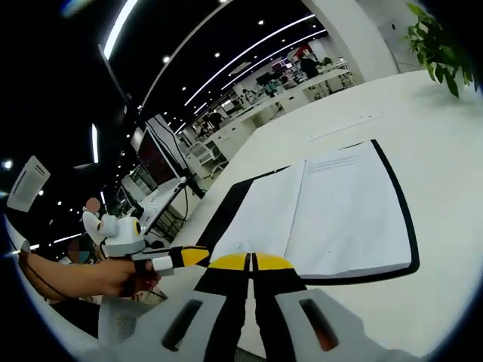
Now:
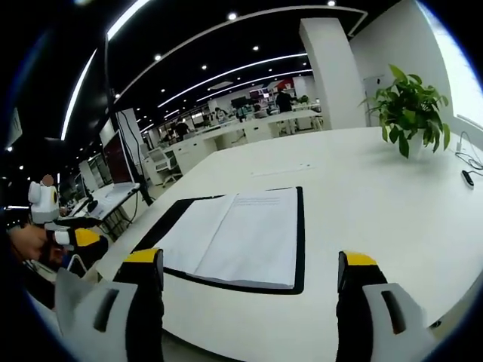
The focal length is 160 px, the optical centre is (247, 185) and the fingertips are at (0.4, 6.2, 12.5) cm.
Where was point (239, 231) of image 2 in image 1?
[326, 203]
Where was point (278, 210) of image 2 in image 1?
[364, 169]
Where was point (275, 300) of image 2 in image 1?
[394, 285]
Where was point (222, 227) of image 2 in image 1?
[301, 203]
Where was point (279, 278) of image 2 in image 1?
[396, 257]
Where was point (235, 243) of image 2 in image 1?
[326, 219]
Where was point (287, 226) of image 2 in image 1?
[382, 186]
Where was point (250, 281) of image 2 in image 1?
[362, 269]
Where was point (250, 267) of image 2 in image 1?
[357, 249]
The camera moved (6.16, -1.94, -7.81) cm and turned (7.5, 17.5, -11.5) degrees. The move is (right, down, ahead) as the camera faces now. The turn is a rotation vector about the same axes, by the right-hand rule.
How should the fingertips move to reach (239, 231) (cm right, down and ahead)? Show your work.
Same point in image 1: (326, 203)
Lens distortion: too large to triangulate
Depth by eye ≈ 34.8 cm
Right of the camera ≈ -1.8 cm
Down from the camera ≈ 10.3 cm
Offset = (right, down, depth) − fingertips = (-1.8, 10.3, 34.8) − (0.4, 6.2, 12.5) = (-2.2, 4.1, 22.3) cm
Between the fingers? no
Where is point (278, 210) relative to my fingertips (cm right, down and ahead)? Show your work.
Same point in image 1: (364, 169)
Lens distortion: too large to triangulate
Depth by eye ≈ 37.5 cm
Right of the camera ≈ 7.5 cm
Down from the camera ≈ 6.1 cm
Offset = (right, down, depth) − fingertips = (7.5, 6.1, 37.5) − (0.4, 6.2, 12.5) = (7.1, -0.1, 25.0) cm
Between the fingers? no
